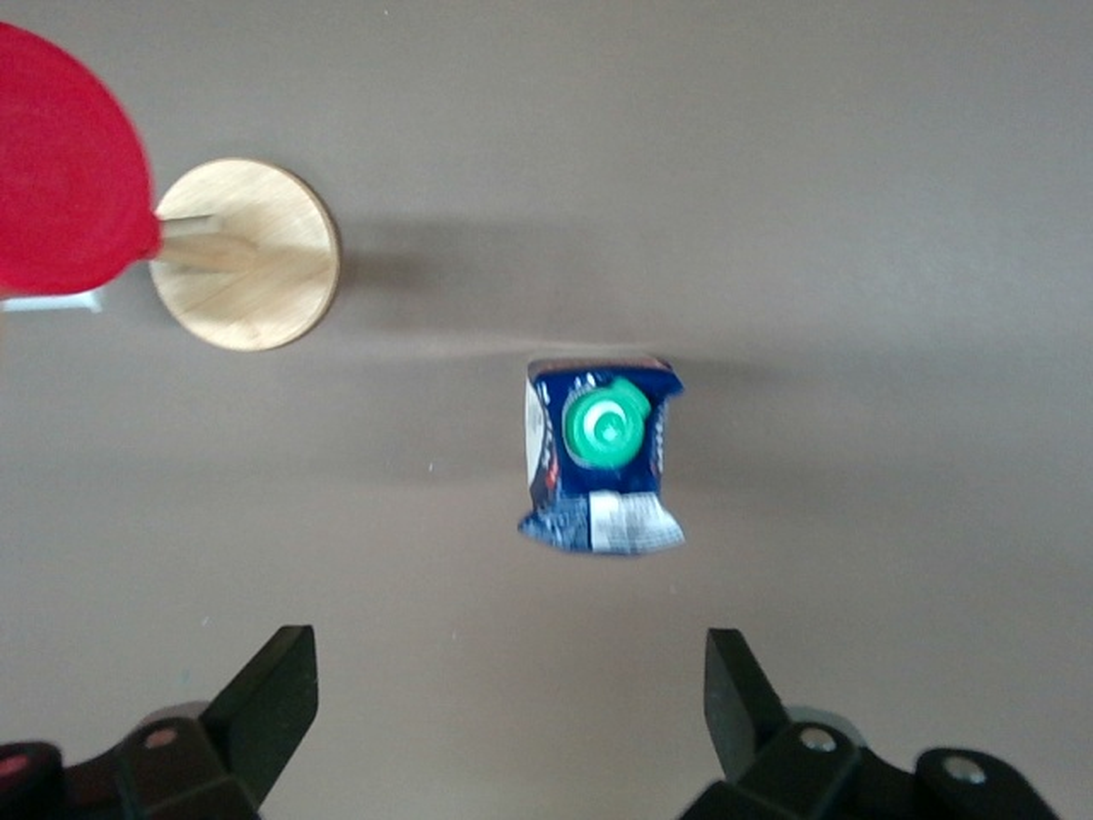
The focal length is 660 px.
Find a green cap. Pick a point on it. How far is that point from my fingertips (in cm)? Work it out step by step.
Where the fingertips would meet: at (510, 667), depth ≈ 16.4 cm
Green cap: at (605, 417), depth ≈ 26.4 cm
Ahead = object depth − fingertip depth = 26.4 − 16.4 = 10.0 cm
Right of the fingertips ≈ 3.2 cm
Down from the fingertips ≈ -6.2 cm
Straight-line distance = √(ahead² + right² + down²) = √(10.0² + 3.2² + (-6.2)²) = 12.2 cm
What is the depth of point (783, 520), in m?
0.47
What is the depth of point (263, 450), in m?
0.47
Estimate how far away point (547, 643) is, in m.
0.49
